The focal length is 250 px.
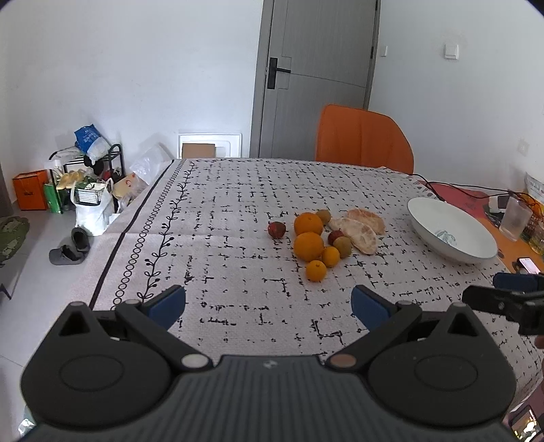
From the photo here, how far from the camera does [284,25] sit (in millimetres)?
1337

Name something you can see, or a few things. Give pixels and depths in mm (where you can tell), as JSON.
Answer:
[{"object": "glass", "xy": [514, 221]}, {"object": "phone", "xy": [529, 264]}, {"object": "orange chair", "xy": [363, 139], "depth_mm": 945}, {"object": "empty white bowl", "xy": [421, 218]}, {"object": "grey patterned cloth", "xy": [238, 189], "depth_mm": 475}]

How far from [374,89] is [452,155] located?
933 millimetres

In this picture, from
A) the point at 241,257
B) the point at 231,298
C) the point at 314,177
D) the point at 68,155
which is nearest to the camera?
the point at 231,298

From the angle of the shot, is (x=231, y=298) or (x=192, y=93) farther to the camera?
(x=192, y=93)

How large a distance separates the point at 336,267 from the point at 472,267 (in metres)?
0.27

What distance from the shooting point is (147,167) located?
154.4 centimetres

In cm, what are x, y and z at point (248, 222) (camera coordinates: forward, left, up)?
(38.1, 3.3, 0.7)

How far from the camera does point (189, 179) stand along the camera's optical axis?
0.50m

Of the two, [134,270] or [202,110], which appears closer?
[134,270]

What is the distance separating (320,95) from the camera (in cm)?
165.7

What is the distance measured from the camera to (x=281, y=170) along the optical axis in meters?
0.59

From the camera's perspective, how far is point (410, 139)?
1290 millimetres

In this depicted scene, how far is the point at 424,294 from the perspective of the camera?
0.904 feet

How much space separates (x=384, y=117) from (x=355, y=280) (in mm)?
928

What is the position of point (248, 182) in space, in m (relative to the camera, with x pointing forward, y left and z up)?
(0.512, 0.045, 0.092)

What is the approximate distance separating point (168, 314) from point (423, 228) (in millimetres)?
384

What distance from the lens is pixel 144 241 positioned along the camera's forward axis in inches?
12.42
